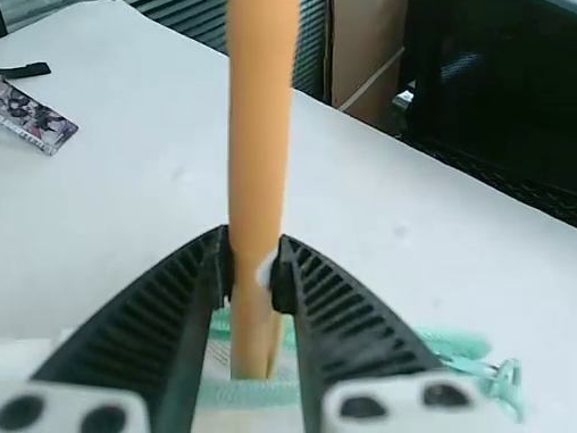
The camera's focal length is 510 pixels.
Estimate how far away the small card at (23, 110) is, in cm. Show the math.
Physical size ≈ 4.2 cm
Edges: (11, 130), (32, 98)
Apparent size = √((32 - 11)² + (130 - 98)²) = 38 px
Distance = focal length × physical size / apparent size = 510 × 4.2 / 38 = 56.4 cm
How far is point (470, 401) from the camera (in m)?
0.076
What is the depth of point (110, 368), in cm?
8.5
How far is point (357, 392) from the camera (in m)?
0.079
